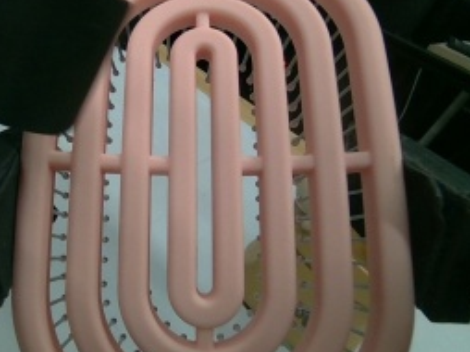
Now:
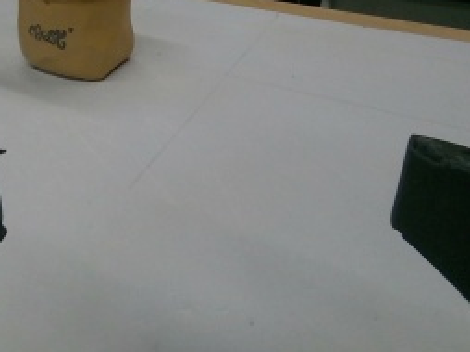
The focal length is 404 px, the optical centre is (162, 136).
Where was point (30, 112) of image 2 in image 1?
out of view
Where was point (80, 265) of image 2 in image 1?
out of view
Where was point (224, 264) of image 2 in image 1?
out of view
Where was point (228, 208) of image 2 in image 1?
out of view
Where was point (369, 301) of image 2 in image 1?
out of view
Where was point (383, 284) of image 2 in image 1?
out of view
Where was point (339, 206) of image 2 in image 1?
out of view
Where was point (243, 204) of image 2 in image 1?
out of view
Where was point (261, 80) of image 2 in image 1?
out of view
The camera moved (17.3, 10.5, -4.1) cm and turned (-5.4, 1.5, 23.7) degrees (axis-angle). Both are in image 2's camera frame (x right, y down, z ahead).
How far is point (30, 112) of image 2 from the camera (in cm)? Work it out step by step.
Match in image 1: out of view, so can't triangulate
Estimated depth ≈ 25.4 cm
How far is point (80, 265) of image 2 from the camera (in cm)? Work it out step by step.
Match in image 1: out of view, so can't triangulate
Estimated depth ≈ 16.3 cm
